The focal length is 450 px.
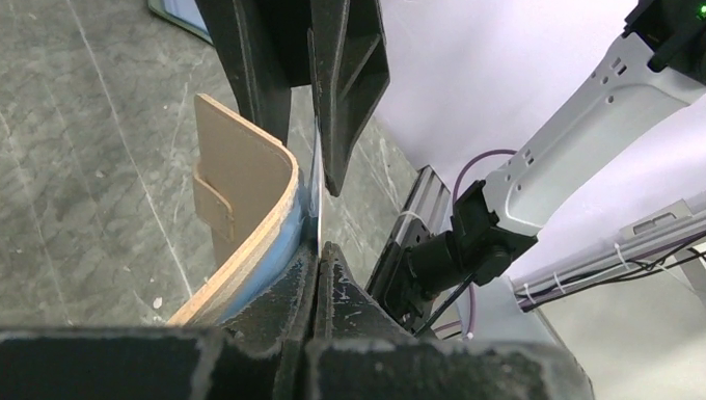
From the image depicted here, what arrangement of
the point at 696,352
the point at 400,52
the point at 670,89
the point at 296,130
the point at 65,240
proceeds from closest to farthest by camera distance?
the point at 65,240 → the point at 670,89 → the point at 296,130 → the point at 400,52 → the point at 696,352

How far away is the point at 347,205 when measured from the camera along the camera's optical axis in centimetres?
52.3

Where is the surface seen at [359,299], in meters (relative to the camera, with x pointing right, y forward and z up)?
(0.001, 0.094, -0.021)

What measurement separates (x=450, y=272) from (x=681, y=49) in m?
0.30

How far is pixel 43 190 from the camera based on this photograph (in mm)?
260

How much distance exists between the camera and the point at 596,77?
1.213 feet

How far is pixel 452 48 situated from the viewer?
704 millimetres

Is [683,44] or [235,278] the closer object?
[235,278]

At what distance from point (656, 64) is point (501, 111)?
1.324ft

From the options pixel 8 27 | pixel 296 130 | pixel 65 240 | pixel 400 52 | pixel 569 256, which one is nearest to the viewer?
pixel 65 240

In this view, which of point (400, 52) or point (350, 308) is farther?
point (400, 52)

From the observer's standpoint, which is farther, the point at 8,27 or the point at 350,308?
the point at 8,27

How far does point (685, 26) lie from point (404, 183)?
0.42 meters

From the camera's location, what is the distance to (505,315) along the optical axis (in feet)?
2.39

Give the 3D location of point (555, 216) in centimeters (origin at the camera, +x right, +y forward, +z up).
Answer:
(34.7, 77.4, -2.8)

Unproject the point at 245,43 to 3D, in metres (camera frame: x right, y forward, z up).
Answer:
(-0.043, 0.176, 0.062)

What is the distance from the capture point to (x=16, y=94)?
27.5cm

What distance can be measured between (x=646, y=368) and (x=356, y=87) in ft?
3.76

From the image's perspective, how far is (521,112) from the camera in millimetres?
715

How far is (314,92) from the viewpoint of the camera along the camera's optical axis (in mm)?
174

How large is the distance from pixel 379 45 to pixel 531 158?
0.860 feet

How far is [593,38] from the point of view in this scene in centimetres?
64.6

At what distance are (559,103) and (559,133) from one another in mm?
339
